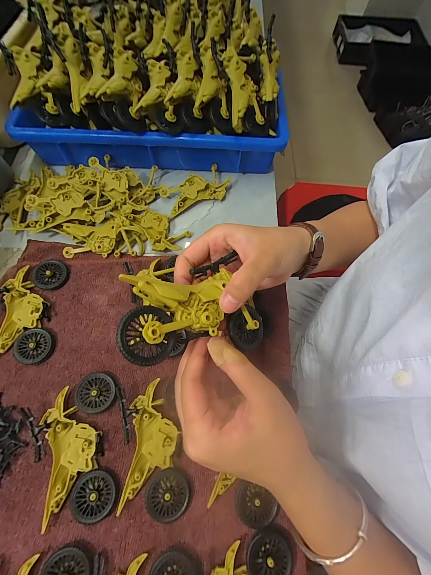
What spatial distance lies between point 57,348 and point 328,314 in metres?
0.303

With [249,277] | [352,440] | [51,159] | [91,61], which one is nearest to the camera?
[249,277]

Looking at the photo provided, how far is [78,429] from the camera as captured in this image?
0.766 ft

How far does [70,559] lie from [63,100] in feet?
1.521

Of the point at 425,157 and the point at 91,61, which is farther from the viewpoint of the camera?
the point at 91,61

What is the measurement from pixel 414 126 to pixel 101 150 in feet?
6.639

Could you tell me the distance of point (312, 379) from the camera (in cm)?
29.0

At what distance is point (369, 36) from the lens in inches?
71.82

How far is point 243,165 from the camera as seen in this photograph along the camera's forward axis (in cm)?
36.0

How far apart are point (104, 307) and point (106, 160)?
0.213 metres

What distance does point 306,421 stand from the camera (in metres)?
0.281

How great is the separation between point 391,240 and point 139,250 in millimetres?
275

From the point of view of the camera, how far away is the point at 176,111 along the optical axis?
304 millimetres

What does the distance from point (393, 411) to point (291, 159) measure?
1.562 metres

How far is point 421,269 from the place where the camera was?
0.183 meters

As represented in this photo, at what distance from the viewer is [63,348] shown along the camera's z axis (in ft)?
0.874

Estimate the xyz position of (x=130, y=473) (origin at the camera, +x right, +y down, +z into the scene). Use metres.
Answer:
(-0.075, 0.166, 0.220)

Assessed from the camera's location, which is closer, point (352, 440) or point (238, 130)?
point (352, 440)

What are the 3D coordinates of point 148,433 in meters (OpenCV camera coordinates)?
(-0.063, 0.139, 0.234)

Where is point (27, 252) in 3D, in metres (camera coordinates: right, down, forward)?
(-0.232, -0.044, 0.305)

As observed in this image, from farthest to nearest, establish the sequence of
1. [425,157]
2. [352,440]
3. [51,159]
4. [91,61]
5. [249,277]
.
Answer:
[51,159] → [91,61] → [425,157] → [352,440] → [249,277]

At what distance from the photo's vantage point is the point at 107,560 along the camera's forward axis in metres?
0.202
